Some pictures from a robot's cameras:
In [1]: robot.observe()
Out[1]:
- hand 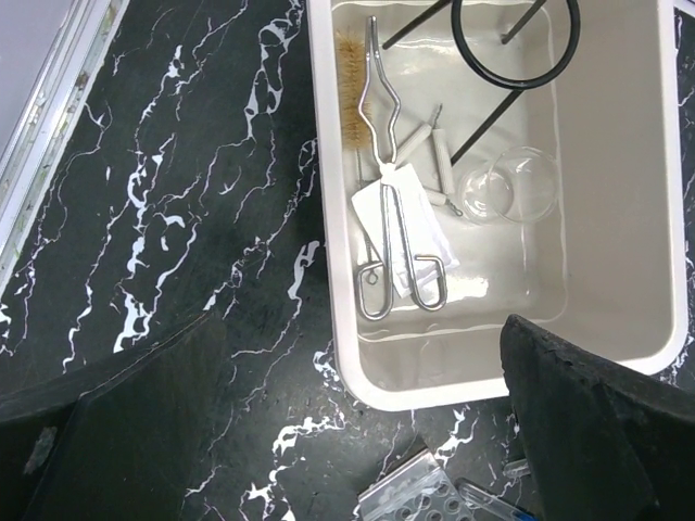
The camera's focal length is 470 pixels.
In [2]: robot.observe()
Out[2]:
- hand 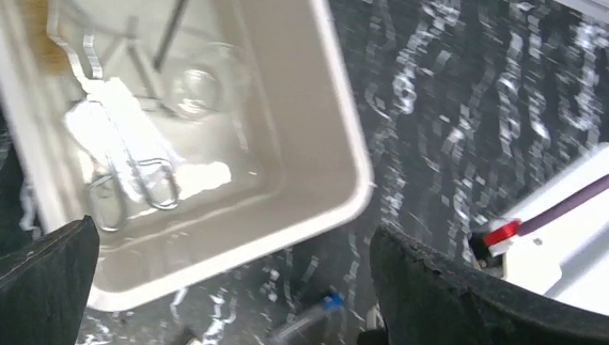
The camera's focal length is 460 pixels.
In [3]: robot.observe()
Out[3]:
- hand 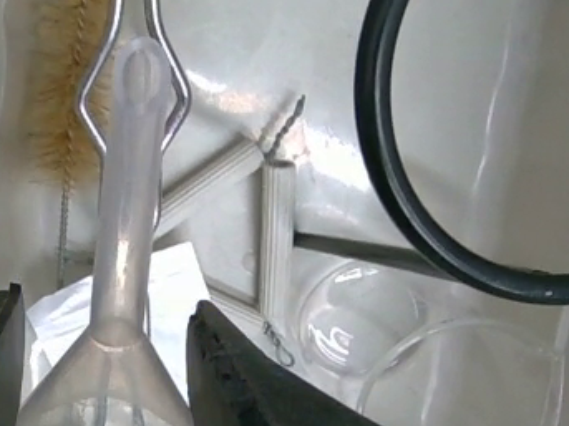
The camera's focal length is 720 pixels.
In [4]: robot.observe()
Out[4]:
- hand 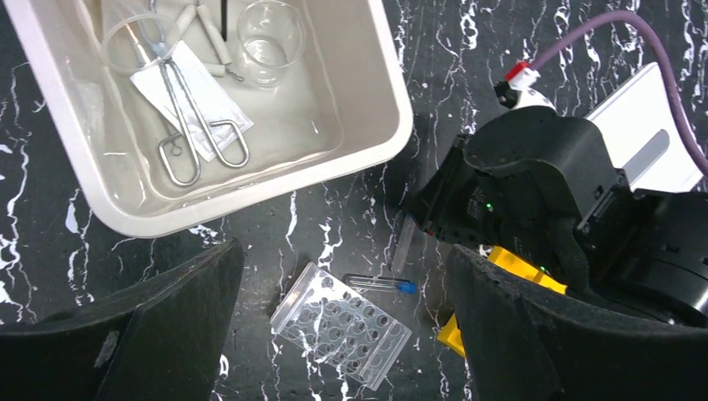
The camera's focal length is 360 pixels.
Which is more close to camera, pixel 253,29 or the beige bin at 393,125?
the beige bin at 393,125
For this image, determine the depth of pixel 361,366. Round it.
about 41 cm
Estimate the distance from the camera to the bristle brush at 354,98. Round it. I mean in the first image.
about 37 cm
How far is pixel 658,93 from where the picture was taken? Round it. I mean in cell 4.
about 55 cm
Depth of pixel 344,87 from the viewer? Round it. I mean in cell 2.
about 33 cm
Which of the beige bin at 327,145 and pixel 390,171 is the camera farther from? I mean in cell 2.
pixel 390,171
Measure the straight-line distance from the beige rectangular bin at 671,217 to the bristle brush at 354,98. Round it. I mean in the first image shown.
about 24 cm
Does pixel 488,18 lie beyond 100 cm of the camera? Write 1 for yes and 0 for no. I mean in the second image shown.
0
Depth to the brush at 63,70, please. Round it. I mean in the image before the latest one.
about 22 cm
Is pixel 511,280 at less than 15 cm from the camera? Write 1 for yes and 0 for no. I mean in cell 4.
1
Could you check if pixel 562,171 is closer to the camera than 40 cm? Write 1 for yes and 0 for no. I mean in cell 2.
0
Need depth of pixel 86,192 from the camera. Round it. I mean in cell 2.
about 37 cm
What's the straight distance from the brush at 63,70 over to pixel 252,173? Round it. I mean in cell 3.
about 7 cm
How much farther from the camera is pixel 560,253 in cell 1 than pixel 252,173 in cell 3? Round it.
13 cm
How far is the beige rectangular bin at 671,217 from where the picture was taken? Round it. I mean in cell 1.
about 27 cm
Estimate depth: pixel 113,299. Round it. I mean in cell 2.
about 25 cm
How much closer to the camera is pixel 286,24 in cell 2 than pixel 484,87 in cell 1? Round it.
5 cm
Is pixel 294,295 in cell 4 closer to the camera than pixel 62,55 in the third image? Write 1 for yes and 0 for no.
0
